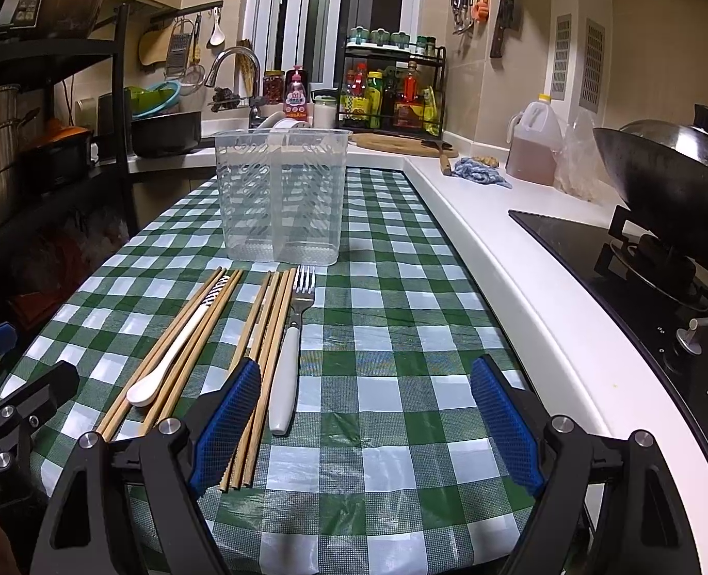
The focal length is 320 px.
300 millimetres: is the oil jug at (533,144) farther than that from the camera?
yes
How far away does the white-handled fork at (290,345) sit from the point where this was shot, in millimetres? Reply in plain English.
The distance between the lens and the white-handled fork at (290,345) is 253 millimetres.
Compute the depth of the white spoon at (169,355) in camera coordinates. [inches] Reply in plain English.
The distance from the camera to the white spoon at (169,355) is 9 inches.
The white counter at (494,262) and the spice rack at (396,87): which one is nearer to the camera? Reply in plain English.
Of the white counter at (494,262) and the spice rack at (396,87), the lower depth value goes to the white counter.
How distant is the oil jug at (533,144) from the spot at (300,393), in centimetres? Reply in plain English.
The estimated distance from the oil jug at (533,144) to the spot at (300,393) is 80 centimetres.
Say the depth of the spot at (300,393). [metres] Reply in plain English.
In this image, the depth of the spot at (300,393) is roughly 0.22 metres.
